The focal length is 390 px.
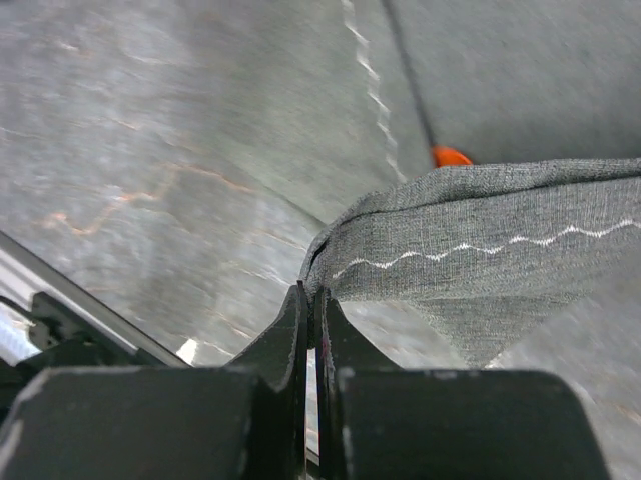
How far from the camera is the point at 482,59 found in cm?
22.4

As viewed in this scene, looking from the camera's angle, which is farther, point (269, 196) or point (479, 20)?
point (269, 196)

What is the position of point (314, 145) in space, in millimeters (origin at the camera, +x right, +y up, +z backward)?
(-3, 67, -276)

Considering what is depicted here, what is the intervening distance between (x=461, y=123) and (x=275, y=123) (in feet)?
0.418

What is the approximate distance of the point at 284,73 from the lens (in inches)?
10.79

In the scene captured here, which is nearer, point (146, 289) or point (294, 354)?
point (294, 354)

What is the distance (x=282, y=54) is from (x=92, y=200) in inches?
9.44

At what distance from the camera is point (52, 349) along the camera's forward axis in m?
0.384

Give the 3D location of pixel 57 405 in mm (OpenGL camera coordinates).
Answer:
(-22, -14, -33)

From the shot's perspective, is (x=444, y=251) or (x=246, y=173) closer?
(x=444, y=251)

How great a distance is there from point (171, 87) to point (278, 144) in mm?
108

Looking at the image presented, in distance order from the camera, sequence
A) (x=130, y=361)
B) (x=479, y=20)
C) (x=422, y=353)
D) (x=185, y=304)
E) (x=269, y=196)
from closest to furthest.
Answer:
(x=479, y=20) < (x=422, y=353) < (x=269, y=196) < (x=185, y=304) < (x=130, y=361)

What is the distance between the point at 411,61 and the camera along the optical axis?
23.9 cm

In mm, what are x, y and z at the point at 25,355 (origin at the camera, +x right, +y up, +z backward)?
(-361, -142, -478)

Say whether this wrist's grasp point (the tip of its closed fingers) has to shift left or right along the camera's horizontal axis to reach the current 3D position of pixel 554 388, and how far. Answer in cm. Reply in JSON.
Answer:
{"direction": "right", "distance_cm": 2.2}

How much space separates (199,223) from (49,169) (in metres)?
0.194

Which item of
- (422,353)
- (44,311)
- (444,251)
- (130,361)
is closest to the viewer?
(444,251)

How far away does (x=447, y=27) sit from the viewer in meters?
0.227

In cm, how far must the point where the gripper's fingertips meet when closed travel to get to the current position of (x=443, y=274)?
6.0

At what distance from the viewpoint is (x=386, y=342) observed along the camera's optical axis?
0.936ft

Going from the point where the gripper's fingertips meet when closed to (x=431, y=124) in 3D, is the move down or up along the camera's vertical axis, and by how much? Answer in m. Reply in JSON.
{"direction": "up", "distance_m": 0.093}

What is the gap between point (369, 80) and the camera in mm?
251

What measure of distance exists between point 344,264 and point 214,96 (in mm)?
207

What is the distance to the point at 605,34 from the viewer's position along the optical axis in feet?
0.657

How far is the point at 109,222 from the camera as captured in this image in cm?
37.5

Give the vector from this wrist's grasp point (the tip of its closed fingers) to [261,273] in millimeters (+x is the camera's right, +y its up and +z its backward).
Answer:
(-44, -6, -167)

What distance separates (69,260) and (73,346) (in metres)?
0.089
